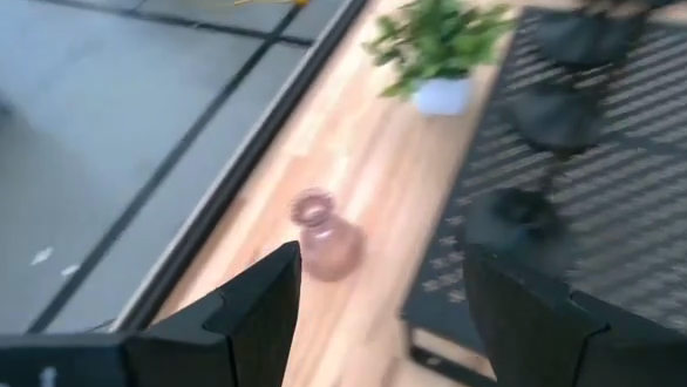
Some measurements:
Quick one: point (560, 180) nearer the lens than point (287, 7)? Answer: yes
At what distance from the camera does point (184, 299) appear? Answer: 40 cm
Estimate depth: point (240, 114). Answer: 177 cm
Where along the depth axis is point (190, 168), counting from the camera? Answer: 164 cm
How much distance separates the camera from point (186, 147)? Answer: 172 cm
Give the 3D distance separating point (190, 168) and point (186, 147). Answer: 13 cm
